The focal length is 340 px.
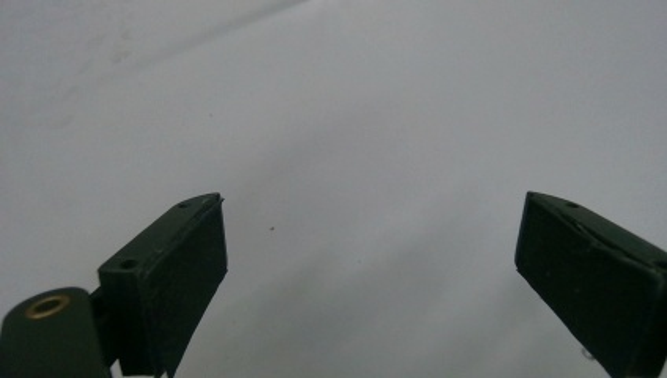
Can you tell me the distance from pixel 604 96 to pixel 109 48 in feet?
0.932

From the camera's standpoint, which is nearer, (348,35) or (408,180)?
(408,180)

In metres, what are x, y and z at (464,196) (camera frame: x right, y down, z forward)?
(0.054, 0.003, 0.141)

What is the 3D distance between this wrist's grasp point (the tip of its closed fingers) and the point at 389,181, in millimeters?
39

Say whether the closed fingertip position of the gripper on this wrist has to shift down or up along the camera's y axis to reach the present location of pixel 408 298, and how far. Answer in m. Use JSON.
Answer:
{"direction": "down", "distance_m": 0.032}

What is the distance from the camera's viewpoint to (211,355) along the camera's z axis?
12.0 cm

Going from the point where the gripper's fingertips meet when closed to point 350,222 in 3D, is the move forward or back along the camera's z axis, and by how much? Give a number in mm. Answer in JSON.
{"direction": "forward", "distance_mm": 26}

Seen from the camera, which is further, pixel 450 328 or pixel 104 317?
pixel 450 328

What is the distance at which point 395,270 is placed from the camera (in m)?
0.128

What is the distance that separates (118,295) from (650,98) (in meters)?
0.217

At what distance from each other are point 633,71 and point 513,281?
0.129 metres

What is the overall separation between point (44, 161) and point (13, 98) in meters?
0.066

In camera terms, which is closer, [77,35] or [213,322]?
[213,322]

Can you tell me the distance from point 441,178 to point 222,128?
109 mm

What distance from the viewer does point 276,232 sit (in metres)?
0.141

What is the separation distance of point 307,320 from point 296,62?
140mm

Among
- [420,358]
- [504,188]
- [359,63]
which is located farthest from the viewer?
[359,63]

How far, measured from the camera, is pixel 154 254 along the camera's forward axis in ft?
0.217

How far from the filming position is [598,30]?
18.3 cm

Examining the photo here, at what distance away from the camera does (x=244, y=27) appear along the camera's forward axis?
0.709 ft

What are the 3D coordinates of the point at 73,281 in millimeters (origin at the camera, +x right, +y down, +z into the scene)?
(-107, 38, 139)

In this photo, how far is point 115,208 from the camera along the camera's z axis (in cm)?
15.5

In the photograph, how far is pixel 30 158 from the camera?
0.582ft

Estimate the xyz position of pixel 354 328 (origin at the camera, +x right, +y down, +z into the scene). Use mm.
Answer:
(7, 49, 119)

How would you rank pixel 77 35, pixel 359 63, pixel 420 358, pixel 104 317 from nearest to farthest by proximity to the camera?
pixel 104 317 → pixel 420 358 → pixel 359 63 → pixel 77 35

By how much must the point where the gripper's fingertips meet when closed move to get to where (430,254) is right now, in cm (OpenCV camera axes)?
(2.7, 1.7, 1.6)

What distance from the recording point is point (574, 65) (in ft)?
0.563
